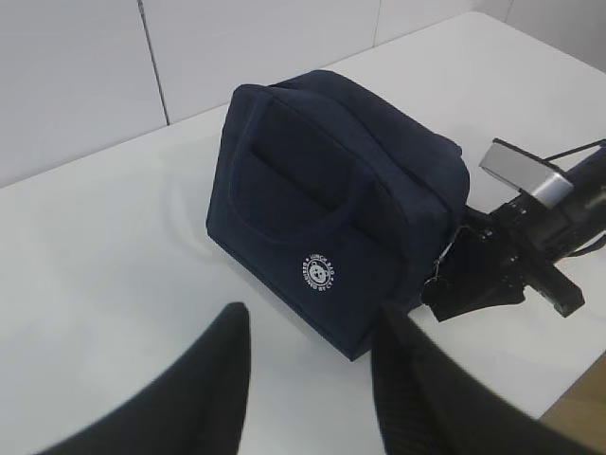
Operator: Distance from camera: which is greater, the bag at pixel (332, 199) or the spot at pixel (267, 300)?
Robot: Looks like the spot at pixel (267, 300).
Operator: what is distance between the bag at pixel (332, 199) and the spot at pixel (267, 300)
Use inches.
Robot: Just about 6.5 in.
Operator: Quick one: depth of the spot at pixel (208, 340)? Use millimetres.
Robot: Its depth is about 96 mm.
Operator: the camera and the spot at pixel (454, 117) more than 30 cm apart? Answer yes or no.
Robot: yes
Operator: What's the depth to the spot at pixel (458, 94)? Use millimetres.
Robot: Looks like 754 mm.
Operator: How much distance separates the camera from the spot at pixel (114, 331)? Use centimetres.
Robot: 46.5 cm, roughly.
